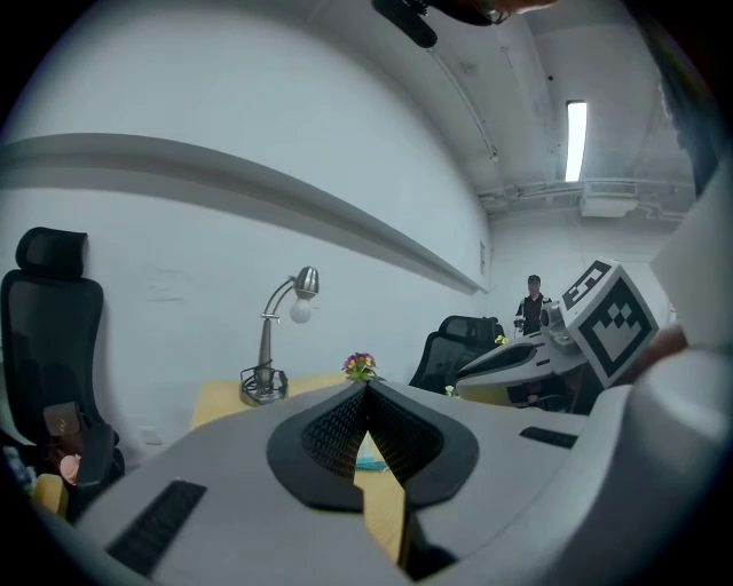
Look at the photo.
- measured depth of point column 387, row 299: 116 centimeters
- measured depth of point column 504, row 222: 272 centimeters
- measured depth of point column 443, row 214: 142 centimeters
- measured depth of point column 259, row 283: 65 centimeters
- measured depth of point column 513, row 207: 246 centimeters
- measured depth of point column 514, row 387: 11 centimeters
